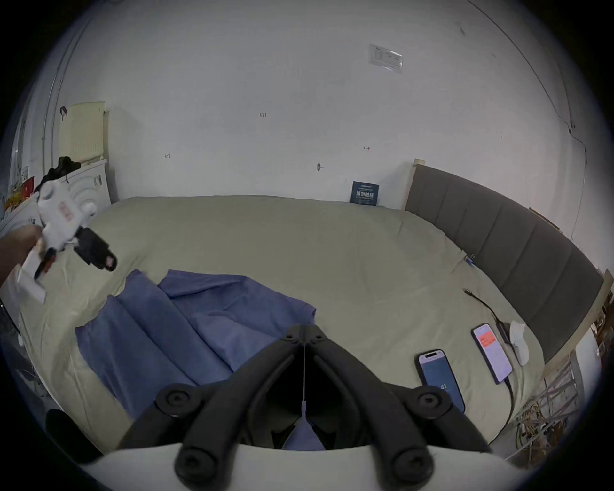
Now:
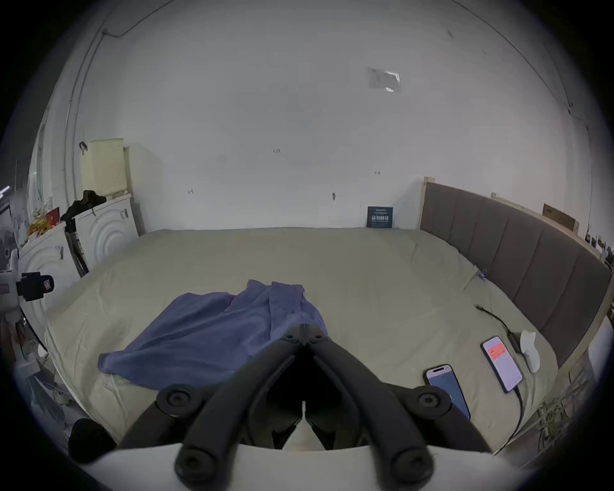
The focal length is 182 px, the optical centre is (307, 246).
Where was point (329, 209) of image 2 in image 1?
[313, 181]
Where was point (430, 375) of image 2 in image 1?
[422, 360]
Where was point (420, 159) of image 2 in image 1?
[411, 141]
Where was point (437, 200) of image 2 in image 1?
[426, 183]
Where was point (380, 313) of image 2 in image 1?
[366, 289]
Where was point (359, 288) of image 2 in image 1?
[343, 261]
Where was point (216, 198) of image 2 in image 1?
[193, 164]
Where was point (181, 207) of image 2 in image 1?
[157, 173]
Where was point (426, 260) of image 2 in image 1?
[412, 239]
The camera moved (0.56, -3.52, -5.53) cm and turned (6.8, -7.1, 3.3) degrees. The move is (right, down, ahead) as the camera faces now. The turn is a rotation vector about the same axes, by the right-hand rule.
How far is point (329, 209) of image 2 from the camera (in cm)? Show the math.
Same point in image 1: (313, 181)
Lens distortion: small
With the camera's turn undone = (313, 181) rotated by (-6.8, 7.1, -3.3) degrees = (332, 203)
Shift in y = 203 - 209 = -6 px, too small to triangulate
Depth ≈ 110.0 cm
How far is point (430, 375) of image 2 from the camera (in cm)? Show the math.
Same point in image 1: (422, 360)
Lens distortion: too large to triangulate
Depth ≈ 24.5 cm
